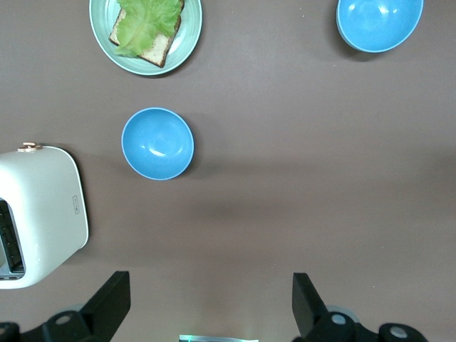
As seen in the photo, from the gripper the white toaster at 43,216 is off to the left.
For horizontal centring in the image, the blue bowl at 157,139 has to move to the right.
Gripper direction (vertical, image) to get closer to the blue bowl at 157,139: up.
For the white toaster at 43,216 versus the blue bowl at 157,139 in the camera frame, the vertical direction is down.
